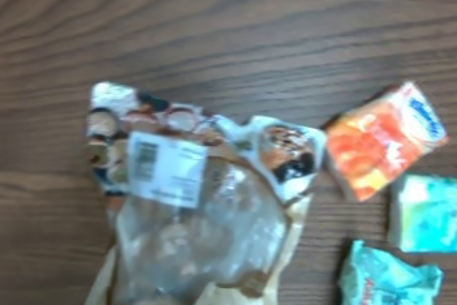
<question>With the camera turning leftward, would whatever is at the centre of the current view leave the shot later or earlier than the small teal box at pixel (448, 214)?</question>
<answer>later</answer>
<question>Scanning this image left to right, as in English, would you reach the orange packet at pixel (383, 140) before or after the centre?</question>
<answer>after</answer>
